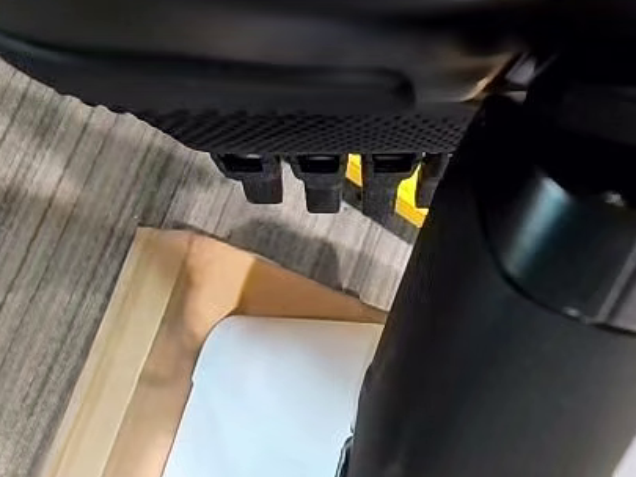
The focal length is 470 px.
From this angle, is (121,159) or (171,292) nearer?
(171,292)

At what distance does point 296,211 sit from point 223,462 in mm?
408

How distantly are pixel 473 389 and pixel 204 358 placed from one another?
1.384 ft

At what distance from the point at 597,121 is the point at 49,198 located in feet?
1.892

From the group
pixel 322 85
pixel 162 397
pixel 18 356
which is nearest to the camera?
pixel 322 85

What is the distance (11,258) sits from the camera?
1.700 feet

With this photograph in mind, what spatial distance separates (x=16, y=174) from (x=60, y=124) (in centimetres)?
6.8

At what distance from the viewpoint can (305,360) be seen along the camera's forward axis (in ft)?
1.084

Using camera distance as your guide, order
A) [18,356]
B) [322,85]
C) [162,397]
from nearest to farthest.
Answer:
1. [322,85]
2. [162,397]
3. [18,356]

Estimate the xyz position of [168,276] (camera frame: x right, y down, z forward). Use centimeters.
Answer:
(-14.2, 3.7, 47.0)

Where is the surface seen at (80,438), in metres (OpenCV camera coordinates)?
(-0.225, 0.192, 0.473)

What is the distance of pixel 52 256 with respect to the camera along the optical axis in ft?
1.765

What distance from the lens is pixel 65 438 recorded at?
1.631 feet

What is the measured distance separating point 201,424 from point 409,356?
0.388m

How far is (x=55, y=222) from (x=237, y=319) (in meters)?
0.245

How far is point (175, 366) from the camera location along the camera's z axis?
17.88 inches

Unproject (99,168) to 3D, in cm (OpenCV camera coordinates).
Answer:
(-24.2, -7.8, 55.7)

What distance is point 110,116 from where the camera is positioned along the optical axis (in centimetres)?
56.0

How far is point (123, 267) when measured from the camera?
1.816 ft

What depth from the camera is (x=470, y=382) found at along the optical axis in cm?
5.7

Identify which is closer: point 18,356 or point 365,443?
point 365,443

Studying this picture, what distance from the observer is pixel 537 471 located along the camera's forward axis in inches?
2.34

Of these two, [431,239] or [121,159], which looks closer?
[431,239]
